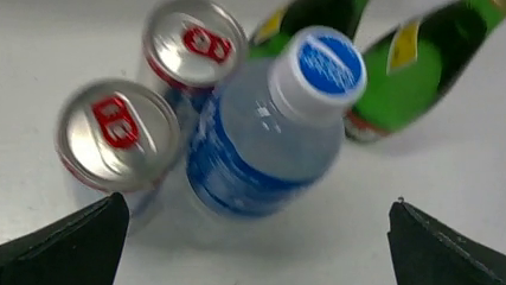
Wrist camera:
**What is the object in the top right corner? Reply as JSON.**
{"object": "green bottle"}

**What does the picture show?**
It shows a group of drink cans and bottles on a white surface, seen from between two dark gripper fingers.

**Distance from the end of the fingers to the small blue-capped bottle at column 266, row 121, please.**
about 4.1 cm

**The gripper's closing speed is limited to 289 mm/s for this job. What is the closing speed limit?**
289 mm/s

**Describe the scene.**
A clear plastic bottle with a blue label stands on a white surface, next to two silver-topped cans with red tabs. Two green bottles are behind it toward the upper right. Dark gripper fingers show at the lower left and right edges.

